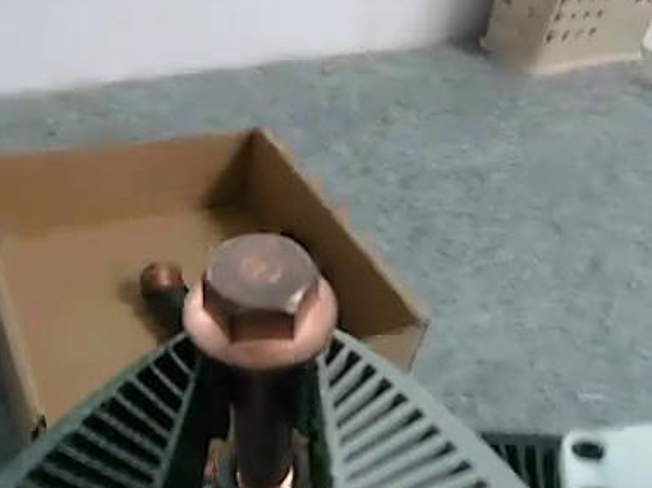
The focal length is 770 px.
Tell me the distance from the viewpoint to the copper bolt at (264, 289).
11 cm
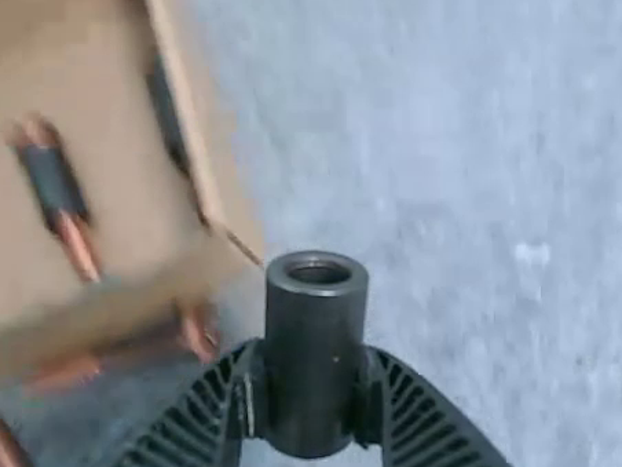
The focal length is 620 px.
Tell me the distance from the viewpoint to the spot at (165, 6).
23 cm
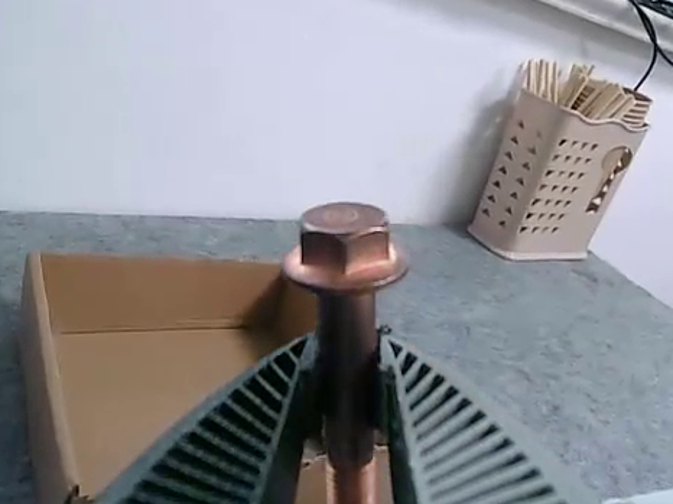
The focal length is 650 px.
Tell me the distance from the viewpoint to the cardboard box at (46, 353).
28 cm
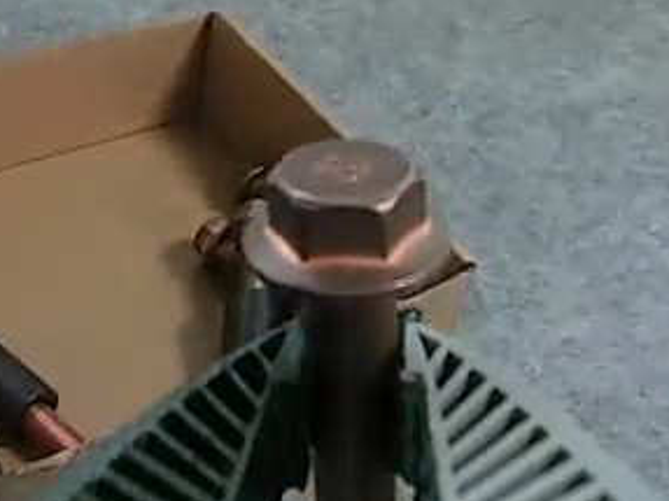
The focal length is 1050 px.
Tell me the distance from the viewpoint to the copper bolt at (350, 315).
11 cm
